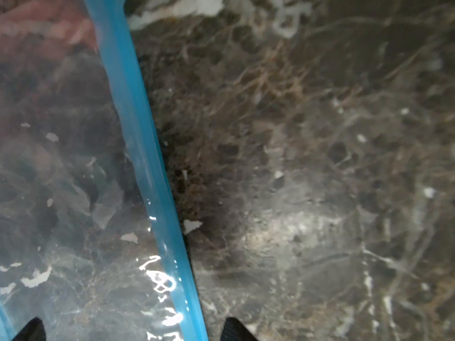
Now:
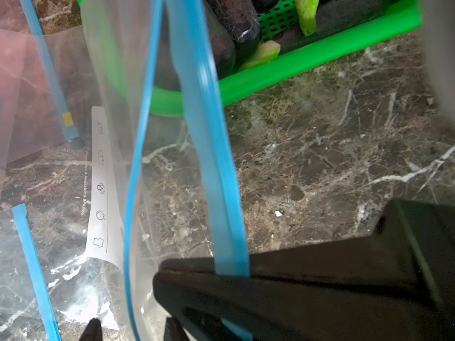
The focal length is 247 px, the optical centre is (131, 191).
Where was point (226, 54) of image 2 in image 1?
out of view
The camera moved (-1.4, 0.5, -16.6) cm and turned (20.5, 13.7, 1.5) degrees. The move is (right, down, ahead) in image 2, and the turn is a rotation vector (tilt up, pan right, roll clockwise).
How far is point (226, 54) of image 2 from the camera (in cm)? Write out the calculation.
Same point in image 1: out of view, so can't triangulate
Depth ≈ 22.5 cm
